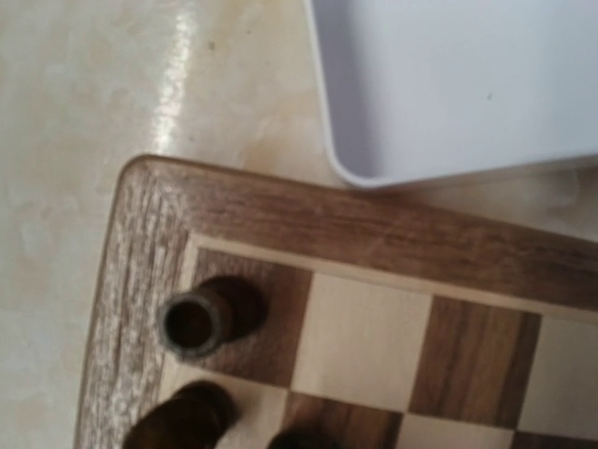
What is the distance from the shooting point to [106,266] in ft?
0.401

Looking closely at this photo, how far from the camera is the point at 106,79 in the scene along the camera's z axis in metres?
0.151

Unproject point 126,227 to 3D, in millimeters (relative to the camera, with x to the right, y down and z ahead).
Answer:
(-44, 1, 122)

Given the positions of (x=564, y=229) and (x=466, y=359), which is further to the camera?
(x=564, y=229)

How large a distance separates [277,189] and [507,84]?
0.083 metres

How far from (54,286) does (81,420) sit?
4.8 cm

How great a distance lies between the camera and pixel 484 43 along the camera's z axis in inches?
5.58

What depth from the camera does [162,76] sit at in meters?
0.150

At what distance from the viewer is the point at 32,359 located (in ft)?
0.483

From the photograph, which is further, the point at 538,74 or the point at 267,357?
the point at 538,74

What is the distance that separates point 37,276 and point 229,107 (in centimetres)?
8.6

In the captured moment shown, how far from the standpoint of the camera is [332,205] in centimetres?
11.8

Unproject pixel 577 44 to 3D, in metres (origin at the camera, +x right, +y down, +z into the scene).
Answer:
(0.095, -0.060, 0.140)

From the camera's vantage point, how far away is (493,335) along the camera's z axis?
0.369ft

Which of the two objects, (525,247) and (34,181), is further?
(34,181)

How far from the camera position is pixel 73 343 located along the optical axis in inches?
5.76

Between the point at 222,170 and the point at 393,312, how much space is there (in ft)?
0.184

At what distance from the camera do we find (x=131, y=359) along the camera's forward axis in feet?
0.394

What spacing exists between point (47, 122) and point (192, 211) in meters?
0.074

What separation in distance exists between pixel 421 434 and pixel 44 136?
15.0 centimetres

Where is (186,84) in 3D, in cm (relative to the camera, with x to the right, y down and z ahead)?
(-3.5, -4.5, 14.9)
